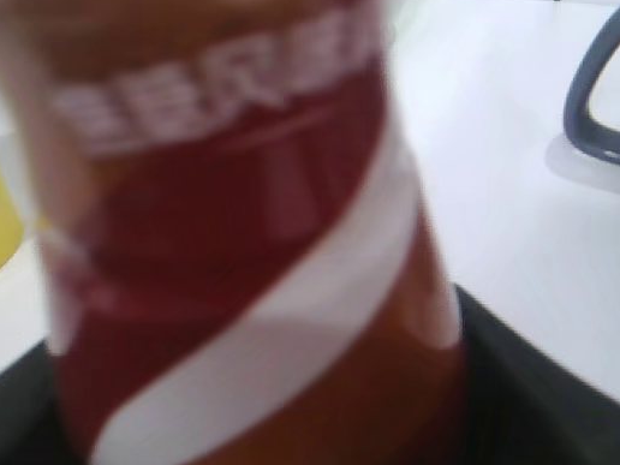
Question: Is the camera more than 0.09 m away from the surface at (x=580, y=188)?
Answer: yes

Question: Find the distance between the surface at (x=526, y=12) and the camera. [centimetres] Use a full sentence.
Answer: The estimated depth of the surface at (x=526, y=12) from the camera is 28.6 cm.

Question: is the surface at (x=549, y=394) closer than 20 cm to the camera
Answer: yes

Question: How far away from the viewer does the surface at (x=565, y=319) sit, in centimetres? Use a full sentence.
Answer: The surface at (x=565, y=319) appears at a camera distance of 16.0 cm.

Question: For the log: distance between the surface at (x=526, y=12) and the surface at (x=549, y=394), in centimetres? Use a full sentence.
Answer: The real-world distance between the surface at (x=526, y=12) and the surface at (x=549, y=394) is approximately 25.2 cm.

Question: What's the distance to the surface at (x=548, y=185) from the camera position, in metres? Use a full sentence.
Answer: From the viewpoint of this photo, the surface at (x=548, y=185) is 0.196 m away.

